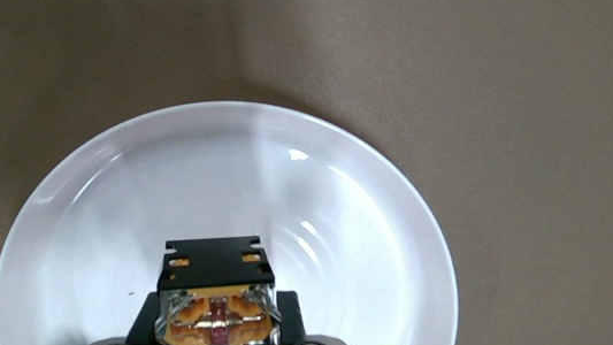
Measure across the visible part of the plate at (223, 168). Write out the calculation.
Actual size ≈ 16.7 cm
Edges: (10, 231), (444, 240)
Size in the image = √((444 − 10)² + (240 − 231)²) = 434 px
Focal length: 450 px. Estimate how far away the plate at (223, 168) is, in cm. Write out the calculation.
Depth = focal length × actual size ÷ size in the image = 450 × 16.7 ÷ 434 = 17.3 cm
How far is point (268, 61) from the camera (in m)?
0.17
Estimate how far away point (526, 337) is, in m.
0.20
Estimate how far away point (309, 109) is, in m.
0.18
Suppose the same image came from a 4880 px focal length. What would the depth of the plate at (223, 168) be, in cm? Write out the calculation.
Depth = focal length × actual size ÷ size in the image = 4880 × 16.7 ÷ 434 = 187.8 cm
